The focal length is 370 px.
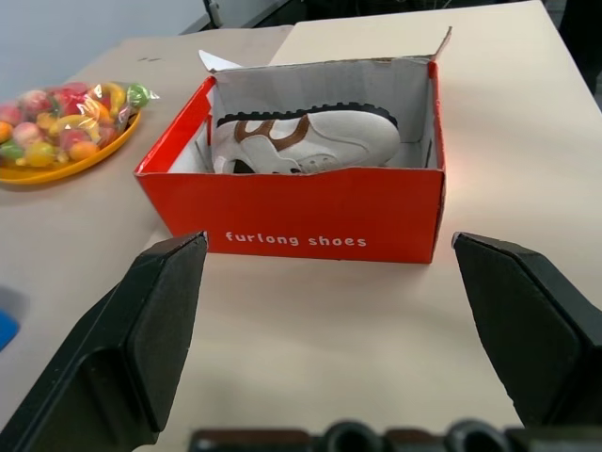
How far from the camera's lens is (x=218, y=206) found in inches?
9.65

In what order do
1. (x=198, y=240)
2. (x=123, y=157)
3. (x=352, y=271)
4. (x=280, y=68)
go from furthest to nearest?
(x=123, y=157) → (x=280, y=68) → (x=352, y=271) → (x=198, y=240)

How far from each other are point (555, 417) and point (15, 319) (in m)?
0.340

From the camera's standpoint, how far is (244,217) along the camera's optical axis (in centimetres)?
24.8

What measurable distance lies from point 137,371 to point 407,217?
0.185m

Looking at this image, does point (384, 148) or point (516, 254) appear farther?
point (384, 148)

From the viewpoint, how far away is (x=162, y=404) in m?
0.070

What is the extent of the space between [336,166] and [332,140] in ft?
0.064

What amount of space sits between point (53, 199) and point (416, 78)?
0.371 meters

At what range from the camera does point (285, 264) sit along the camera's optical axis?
0.270 metres

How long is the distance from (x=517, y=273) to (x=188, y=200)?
0.210m

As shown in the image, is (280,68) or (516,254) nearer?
(516,254)

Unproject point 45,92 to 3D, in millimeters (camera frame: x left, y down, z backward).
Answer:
(303, -161, -438)

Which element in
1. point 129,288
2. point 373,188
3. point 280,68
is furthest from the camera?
point 280,68

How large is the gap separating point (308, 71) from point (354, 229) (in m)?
0.160

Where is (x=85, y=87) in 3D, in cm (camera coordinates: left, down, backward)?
(25.9, -17.0, -44.5)

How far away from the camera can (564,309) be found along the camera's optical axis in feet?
0.207

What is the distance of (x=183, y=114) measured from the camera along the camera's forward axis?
0.967ft

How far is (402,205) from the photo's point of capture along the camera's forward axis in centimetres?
21.3

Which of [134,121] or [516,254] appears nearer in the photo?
[516,254]

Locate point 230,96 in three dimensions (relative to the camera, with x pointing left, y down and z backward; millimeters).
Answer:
(63, -121, -341)

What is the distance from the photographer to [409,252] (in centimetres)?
24.1

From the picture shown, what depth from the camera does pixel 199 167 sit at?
311 millimetres
